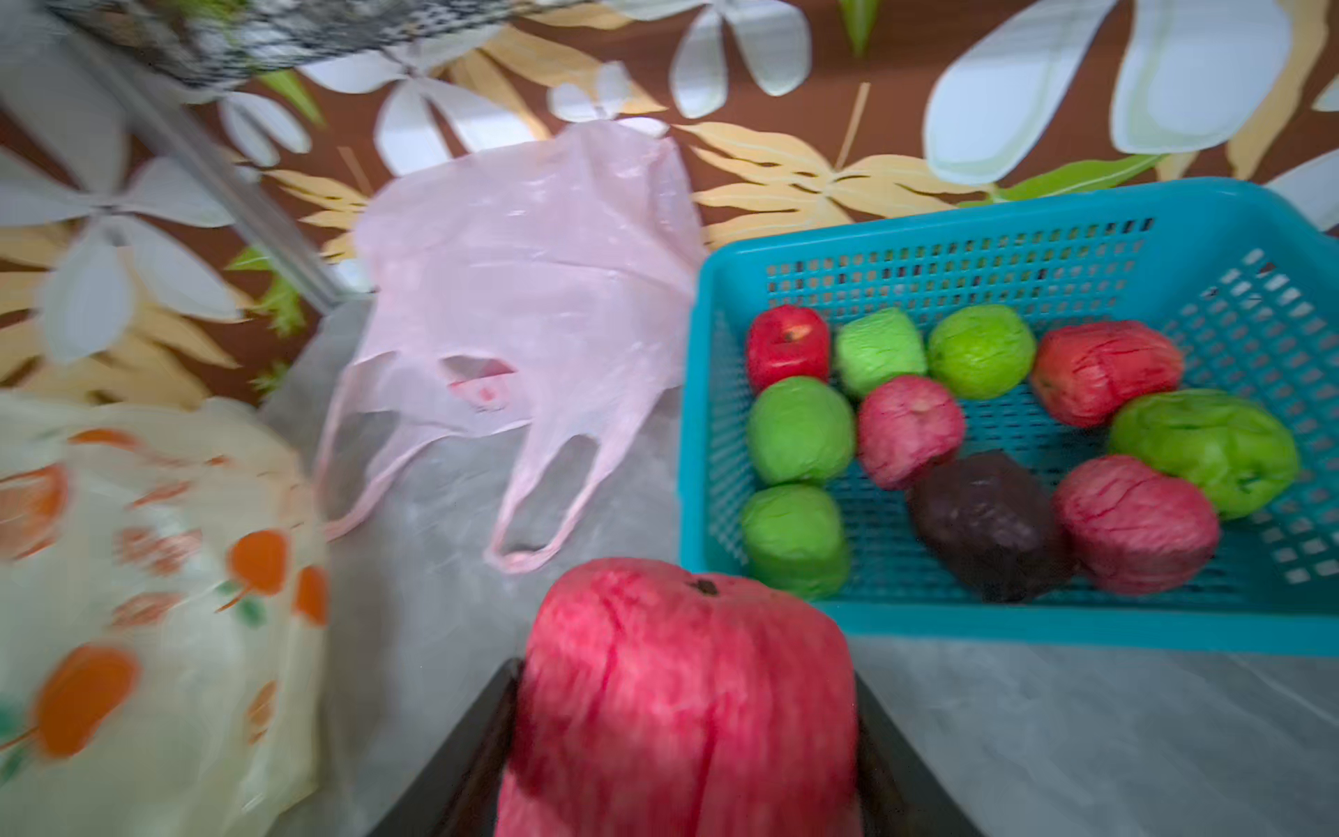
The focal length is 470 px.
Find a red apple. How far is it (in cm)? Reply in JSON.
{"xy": [687, 697], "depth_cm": 6.3}
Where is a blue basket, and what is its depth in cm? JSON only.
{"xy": [943, 217], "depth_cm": 32.8}
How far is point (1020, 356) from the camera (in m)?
0.318
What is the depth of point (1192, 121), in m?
0.303
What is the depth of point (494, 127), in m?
0.427
